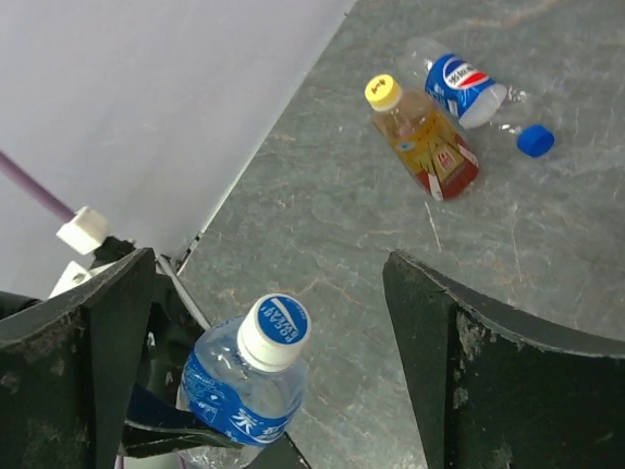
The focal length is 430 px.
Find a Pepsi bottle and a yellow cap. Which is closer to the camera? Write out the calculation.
Pepsi bottle: at (464, 92), depth ≈ 48.4 cm
Yellow cap: at (383, 92), depth ≈ 39.0 cm
Compare the depths: 39.0 < 48.4
Closer to the camera: yellow cap
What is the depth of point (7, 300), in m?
0.257
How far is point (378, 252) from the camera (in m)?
0.540
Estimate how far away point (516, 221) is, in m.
0.447
